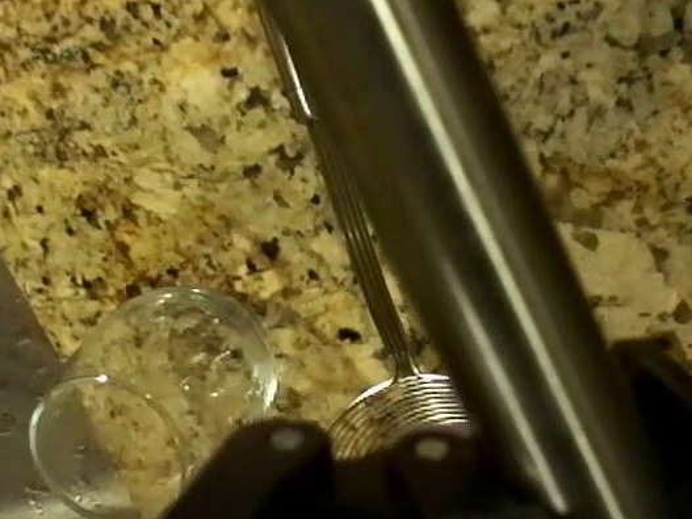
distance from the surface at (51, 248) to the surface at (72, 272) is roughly 1.5 cm
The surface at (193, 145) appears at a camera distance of 44.8 cm.
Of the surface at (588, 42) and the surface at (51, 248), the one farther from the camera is the surface at (51, 248).
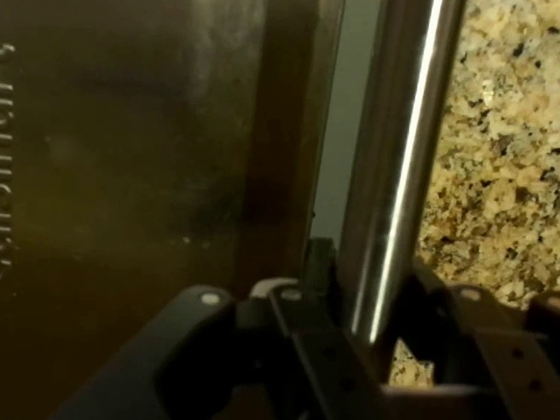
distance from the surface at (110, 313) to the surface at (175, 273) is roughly 2.7 cm
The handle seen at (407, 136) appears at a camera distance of 12.5 cm.
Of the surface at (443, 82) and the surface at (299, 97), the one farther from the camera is the surface at (299, 97).
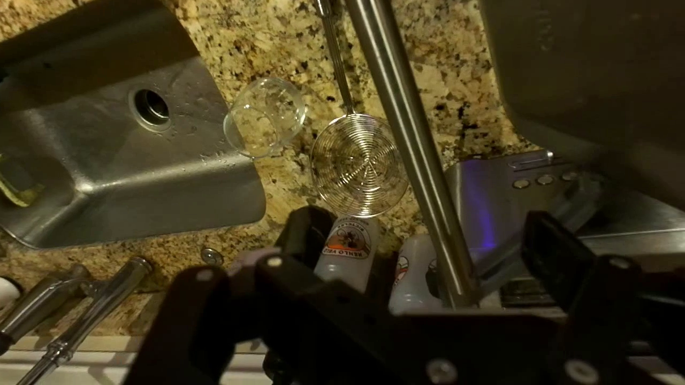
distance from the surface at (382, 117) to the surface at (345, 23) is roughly 12.5 cm
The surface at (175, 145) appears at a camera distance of 94.5 cm.
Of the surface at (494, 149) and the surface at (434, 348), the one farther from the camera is the surface at (494, 149).
